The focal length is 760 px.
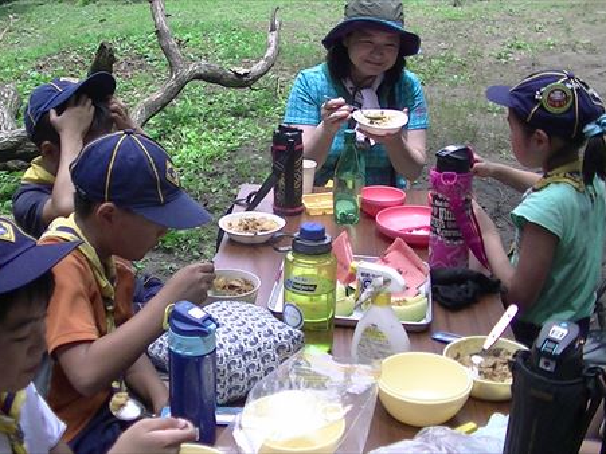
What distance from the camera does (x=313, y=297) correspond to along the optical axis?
7.38ft

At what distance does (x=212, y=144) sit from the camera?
7.67m

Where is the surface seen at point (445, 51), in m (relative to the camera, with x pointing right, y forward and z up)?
(2.09, 11.33, 2.58)

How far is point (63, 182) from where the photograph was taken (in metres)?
2.90

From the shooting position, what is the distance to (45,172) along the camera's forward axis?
316 centimetres

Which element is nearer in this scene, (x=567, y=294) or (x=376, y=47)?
(x=567, y=294)

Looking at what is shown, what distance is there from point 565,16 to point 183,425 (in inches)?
540

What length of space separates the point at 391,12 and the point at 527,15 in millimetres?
11101

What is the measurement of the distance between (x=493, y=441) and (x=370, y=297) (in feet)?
1.80

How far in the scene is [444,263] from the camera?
9.17 feet

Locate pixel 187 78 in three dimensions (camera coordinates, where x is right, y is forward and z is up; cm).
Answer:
(-123, 808, 159)

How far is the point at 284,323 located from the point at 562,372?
91 centimetres

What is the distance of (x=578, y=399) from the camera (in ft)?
5.06

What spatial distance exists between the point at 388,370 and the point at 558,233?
1.04 m

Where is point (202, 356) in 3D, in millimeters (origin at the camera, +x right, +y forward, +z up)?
(-235, 1764, -302)

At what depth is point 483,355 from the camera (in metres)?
2.26

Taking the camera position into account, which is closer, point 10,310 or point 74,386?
point 10,310

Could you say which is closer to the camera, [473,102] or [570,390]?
[570,390]

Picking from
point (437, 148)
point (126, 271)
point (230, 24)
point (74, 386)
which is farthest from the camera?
point (230, 24)

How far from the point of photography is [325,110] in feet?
11.6

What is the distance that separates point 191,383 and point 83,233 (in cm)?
76

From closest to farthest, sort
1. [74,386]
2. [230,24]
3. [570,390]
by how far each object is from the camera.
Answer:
[570,390] → [74,386] → [230,24]

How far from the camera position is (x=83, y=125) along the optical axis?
118 inches
